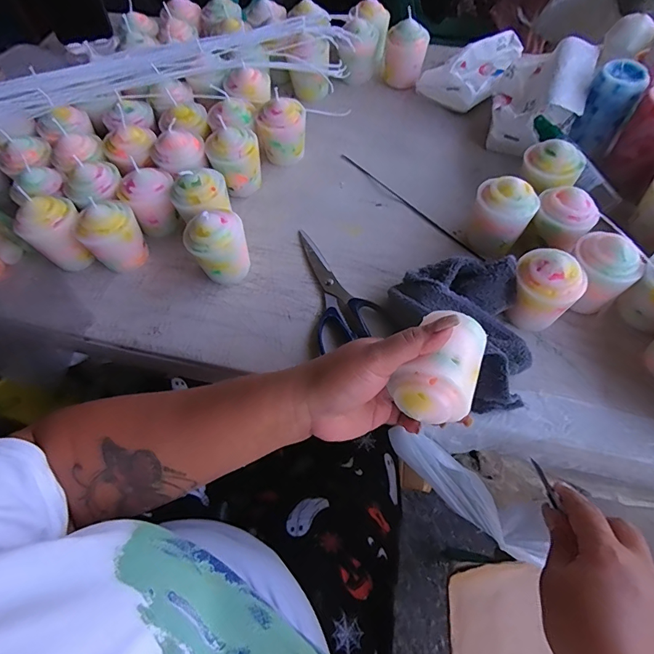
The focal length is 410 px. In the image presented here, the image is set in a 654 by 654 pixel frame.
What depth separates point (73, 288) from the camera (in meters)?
0.436

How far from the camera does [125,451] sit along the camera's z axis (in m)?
0.285

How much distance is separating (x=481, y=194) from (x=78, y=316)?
1.394 ft

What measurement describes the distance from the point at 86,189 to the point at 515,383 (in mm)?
455

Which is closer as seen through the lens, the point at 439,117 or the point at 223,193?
the point at 223,193

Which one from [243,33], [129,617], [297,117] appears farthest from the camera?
[243,33]

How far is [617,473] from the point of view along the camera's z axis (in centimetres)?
35.5

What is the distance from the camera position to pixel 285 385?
286 mm

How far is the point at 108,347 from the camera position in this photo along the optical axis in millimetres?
414

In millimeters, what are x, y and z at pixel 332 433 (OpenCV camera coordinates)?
(4, 77, 297)

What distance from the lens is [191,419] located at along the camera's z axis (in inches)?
11.45

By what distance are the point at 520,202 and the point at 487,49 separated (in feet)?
0.958

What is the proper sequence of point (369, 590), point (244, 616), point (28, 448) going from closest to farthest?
point (244, 616) → point (28, 448) → point (369, 590)

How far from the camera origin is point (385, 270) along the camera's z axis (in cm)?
43.5

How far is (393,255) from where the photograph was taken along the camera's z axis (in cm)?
44.6

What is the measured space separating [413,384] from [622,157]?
0.416 metres

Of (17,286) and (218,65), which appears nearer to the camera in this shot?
(17,286)

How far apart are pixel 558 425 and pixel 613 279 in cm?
13.5

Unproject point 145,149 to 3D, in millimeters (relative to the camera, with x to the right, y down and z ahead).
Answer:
(-203, -198, 457)

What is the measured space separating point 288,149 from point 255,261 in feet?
0.507

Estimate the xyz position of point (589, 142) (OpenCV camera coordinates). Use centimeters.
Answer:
(31.3, -22.0, 48.9)

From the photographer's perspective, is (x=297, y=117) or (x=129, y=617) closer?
(x=129, y=617)

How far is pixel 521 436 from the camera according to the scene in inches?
13.63
